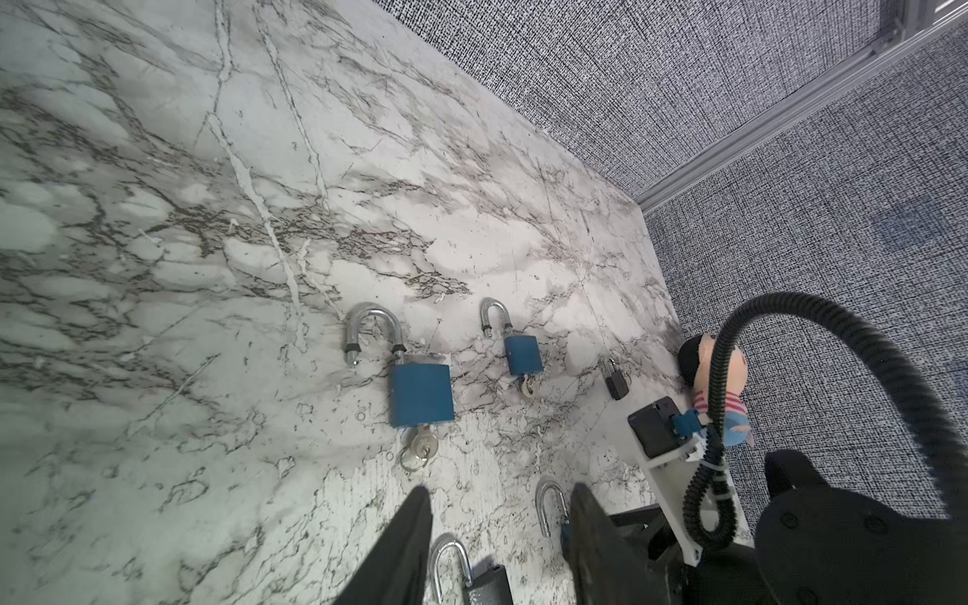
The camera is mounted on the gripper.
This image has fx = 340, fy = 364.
<question>On which side of the blue block at pixel (x=421, y=400) does the gripper appear in the picture, right or left?</question>
<answer>Right.</answer>
<question>Is the blue lock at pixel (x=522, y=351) located right or left of the gripper in the camera view?</question>
<answer>Right.</answer>
<question>Does 5 cm of forward motion overshoot the blue block at pixel (x=421, y=400), in terms of where the gripper's fingertips end up?</question>
<answer>No.</answer>
